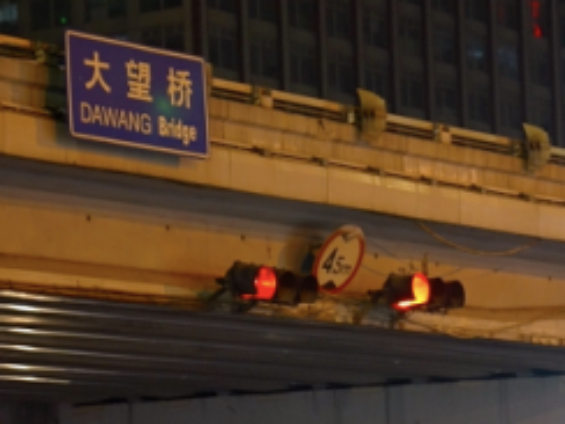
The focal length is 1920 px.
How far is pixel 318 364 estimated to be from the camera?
28.7m

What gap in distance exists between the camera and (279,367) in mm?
28798

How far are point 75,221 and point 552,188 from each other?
8176 mm

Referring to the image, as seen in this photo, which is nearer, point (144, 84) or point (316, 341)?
point (144, 84)

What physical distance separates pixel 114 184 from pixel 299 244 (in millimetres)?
3232

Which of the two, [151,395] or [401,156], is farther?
[151,395]

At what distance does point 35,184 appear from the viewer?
67.2ft

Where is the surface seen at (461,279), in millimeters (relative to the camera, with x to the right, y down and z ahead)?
(2397, 895, 25615)

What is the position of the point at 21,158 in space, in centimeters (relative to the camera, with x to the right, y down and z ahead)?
(-260, -53, 1954)

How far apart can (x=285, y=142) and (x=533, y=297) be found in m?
5.83

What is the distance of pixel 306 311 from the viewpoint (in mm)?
23368

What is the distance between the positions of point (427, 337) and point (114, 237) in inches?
220

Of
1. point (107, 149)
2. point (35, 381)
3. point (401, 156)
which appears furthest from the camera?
point (35, 381)

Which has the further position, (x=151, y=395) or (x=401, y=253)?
(x=151, y=395)

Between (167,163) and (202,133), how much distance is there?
22.2 inches

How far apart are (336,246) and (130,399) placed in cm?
1094

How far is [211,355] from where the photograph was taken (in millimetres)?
27014

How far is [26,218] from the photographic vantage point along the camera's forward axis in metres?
20.4

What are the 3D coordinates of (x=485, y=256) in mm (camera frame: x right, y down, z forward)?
(2748, 593, 25996)

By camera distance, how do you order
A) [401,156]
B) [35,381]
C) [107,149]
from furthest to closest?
[35,381]
[401,156]
[107,149]

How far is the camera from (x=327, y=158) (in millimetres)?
23109

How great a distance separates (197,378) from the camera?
98.5 feet

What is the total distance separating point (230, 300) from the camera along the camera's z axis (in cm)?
2217
